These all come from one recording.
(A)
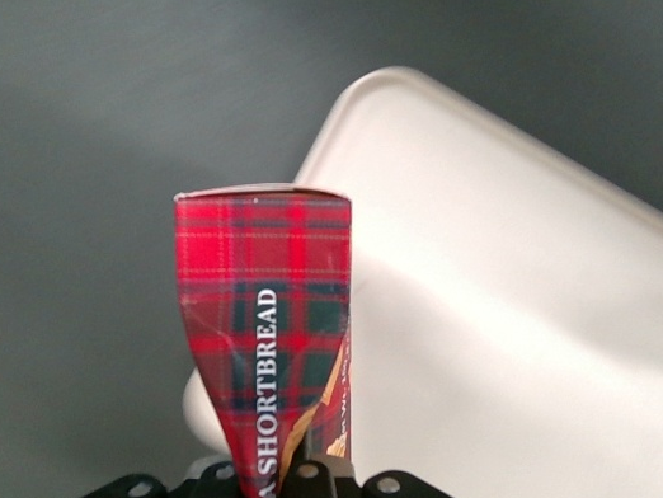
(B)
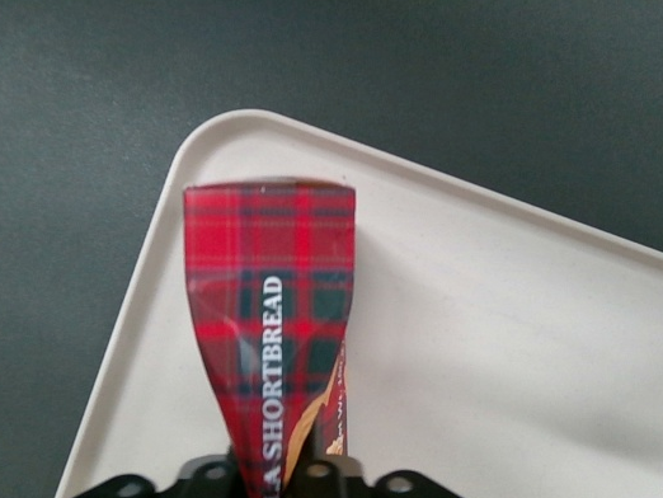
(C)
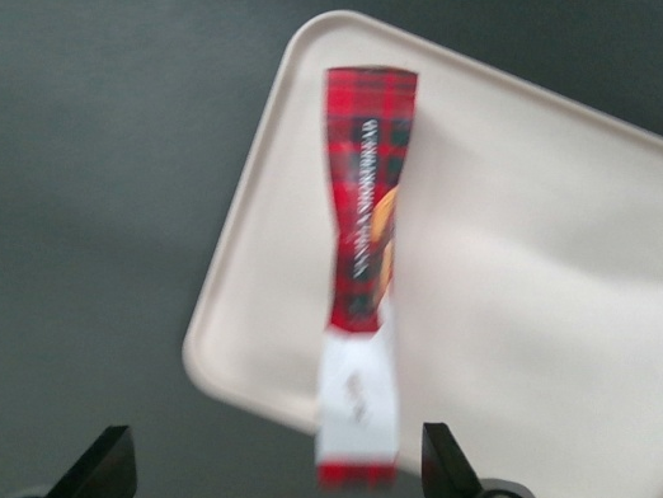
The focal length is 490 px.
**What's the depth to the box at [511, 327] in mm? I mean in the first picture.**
326

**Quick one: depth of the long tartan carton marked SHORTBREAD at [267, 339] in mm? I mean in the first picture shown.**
119

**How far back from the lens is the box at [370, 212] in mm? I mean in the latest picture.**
280

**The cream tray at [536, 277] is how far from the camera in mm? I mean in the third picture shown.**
335

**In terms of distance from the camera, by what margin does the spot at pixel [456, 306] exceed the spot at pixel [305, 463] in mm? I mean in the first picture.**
206

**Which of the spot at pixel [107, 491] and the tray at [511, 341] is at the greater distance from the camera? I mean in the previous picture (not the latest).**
tray at [511, 341]

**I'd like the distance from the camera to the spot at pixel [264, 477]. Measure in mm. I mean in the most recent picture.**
370

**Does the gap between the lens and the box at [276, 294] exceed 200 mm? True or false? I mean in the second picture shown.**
false

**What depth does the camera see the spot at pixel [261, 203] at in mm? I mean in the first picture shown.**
119

